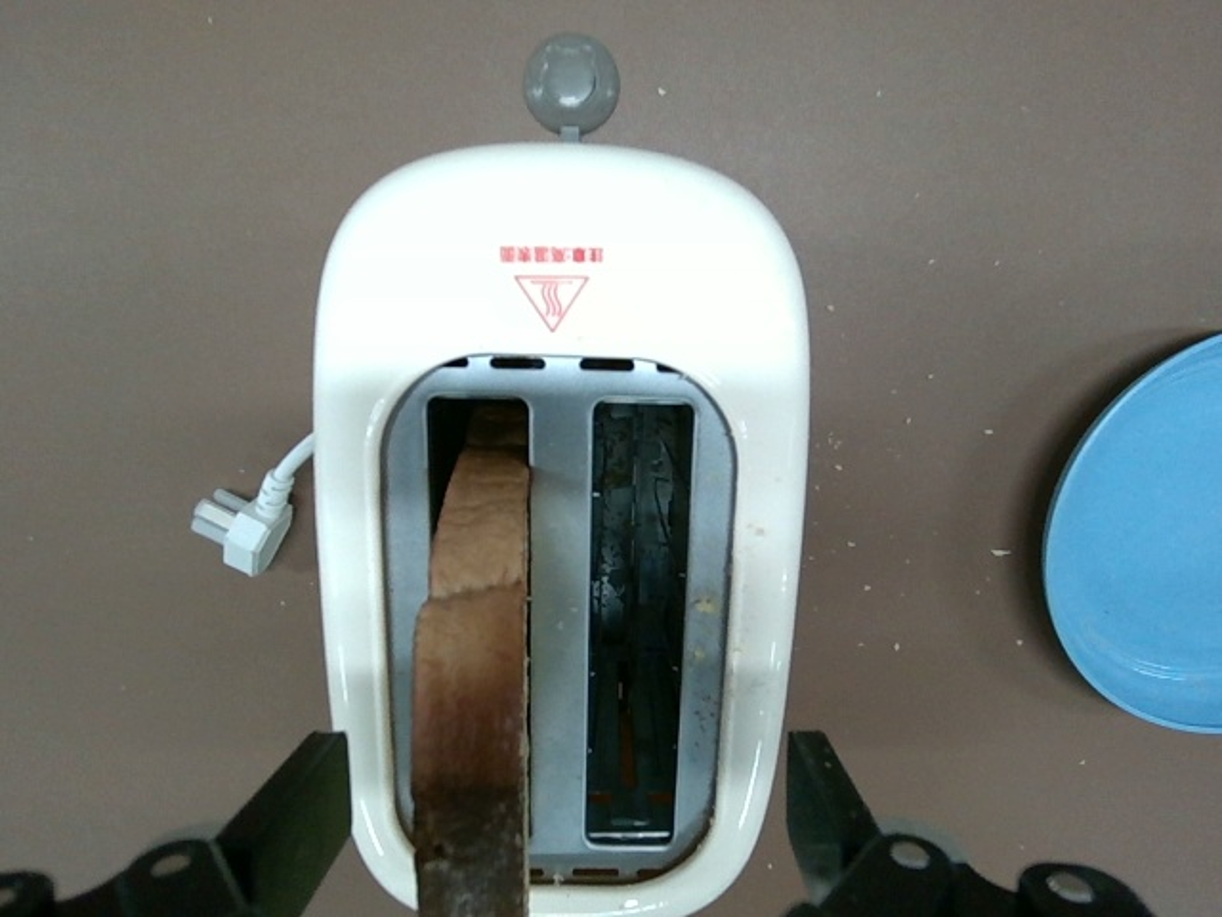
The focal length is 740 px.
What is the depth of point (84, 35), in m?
0.304
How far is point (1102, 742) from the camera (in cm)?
38.4
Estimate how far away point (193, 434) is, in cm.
34.0
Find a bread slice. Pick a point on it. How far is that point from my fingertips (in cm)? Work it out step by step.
Where the fingertips would meet: pixel (570, 746), depth ≈ 16.4 cm
Bread slice: pixel (478, 648), depth ≈ 12.8 cm
Ahead = object depth - fingertip depth = 12.8 - 16.4 = -3.6 cm
Right of the fingertips ≈ -1.4 cm
Down from the fingertips ≈ -3.1 cm
Straight-line distance = √(ahead² + right² + down²) = √((-3.6)² + (-1.4)² + (-3.1)²) = 5.0 cm
